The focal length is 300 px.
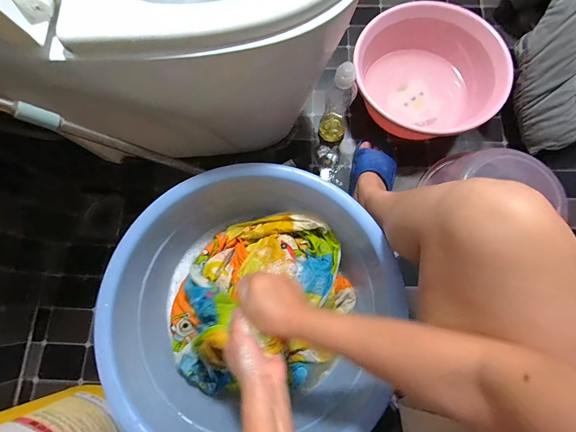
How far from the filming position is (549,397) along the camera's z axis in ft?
0.696

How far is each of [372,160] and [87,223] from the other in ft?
2.357

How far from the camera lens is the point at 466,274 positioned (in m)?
0.295

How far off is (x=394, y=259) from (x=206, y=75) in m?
0.482

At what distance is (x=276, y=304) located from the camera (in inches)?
15.90

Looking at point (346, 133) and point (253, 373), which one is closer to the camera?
point (253, 373)

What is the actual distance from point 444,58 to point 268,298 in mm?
818

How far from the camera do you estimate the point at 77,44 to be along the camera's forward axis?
38.3 cm

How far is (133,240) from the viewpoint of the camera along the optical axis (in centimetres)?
52.5

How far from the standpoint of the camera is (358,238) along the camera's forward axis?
54.8cm

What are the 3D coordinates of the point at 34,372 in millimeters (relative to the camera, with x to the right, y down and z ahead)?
(-544, 336, 643)

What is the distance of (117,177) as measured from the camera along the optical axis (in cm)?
77.8

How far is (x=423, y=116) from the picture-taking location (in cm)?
81.3

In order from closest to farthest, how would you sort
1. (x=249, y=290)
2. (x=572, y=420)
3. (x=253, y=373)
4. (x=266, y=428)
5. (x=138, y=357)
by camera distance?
(x=572, y=420) → (x=266, y=428) → (x=253, y=373) → (x=249, y=290) → (x=138, y=357)

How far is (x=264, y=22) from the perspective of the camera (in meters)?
0.448

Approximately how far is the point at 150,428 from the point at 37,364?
39.7 centimetres

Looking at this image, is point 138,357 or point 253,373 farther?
point 138,357

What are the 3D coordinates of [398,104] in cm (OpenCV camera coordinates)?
(29.9, -30.0, 81.0)

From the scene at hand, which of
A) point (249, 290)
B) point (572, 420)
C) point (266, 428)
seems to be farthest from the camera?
point (249, 290)

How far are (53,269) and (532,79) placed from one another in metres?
1.170

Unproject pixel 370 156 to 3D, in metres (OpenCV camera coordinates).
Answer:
(0.197, -0.141, 0.719)

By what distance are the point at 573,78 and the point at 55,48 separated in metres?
0.978

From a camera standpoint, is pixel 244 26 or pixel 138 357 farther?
pixel 138 357
